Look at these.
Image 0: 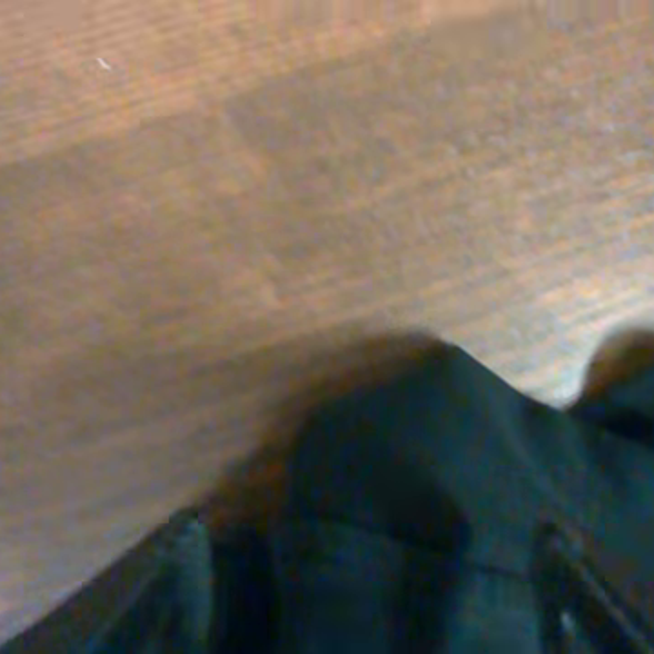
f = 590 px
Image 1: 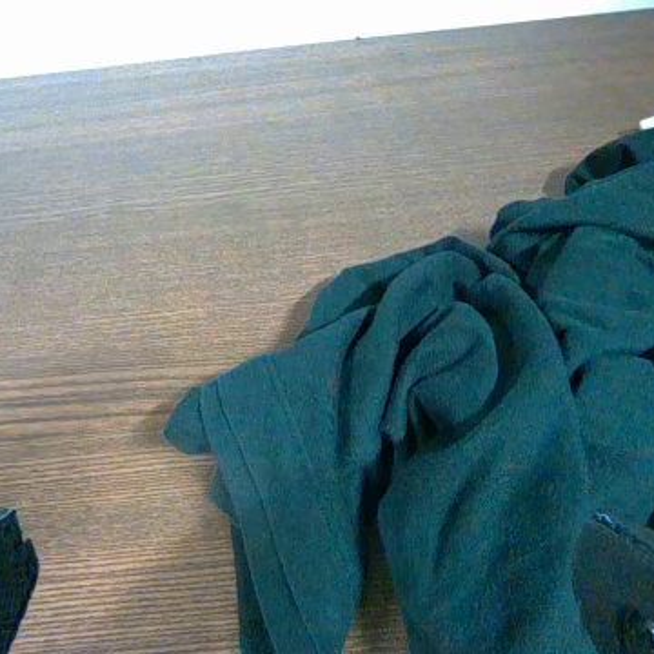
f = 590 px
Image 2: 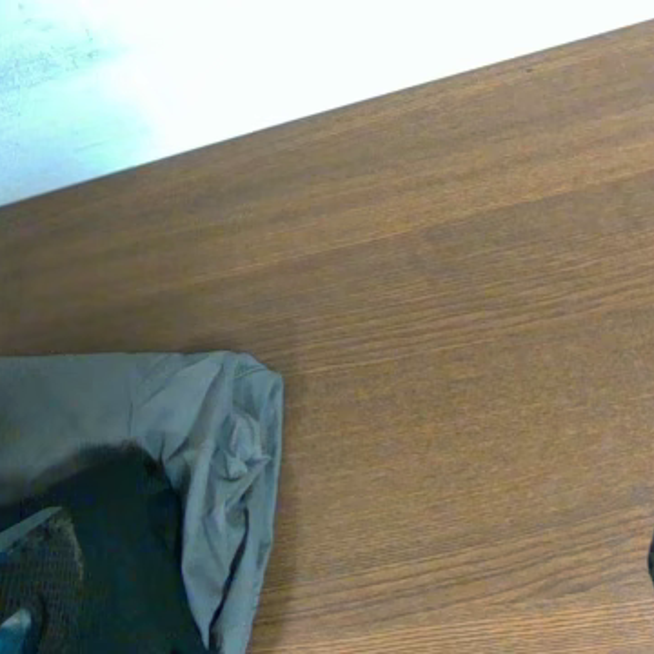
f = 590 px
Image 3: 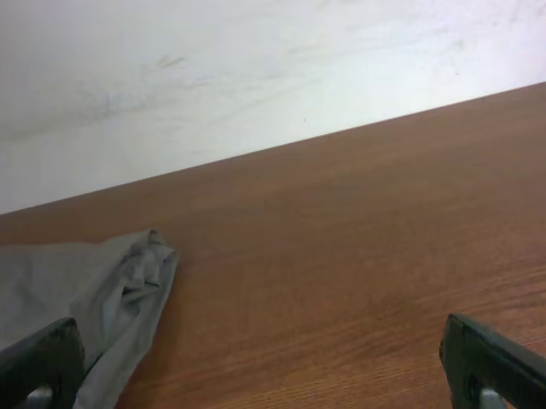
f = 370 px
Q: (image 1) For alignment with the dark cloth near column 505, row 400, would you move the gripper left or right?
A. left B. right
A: B.
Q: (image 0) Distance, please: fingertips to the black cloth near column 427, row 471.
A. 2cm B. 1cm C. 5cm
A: C.
